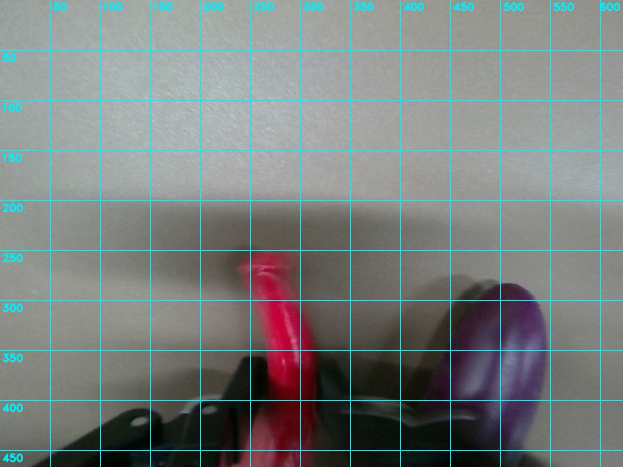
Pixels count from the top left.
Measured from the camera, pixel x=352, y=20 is 13.8 centimeters away.
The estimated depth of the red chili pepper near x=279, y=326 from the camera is 13.3 centimeters.
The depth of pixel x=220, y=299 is 14.8 centimeters.
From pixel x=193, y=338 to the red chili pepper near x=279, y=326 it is 4.0 centimeters.
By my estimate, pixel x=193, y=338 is 14.9 centimeters from the camera.
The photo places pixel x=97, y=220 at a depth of 13.7 centimeters.
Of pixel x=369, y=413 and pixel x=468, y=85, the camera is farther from pixel x=468, y=85.
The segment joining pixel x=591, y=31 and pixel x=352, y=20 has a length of 9.7 centimeters.
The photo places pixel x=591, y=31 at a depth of 14.9 centimeters.
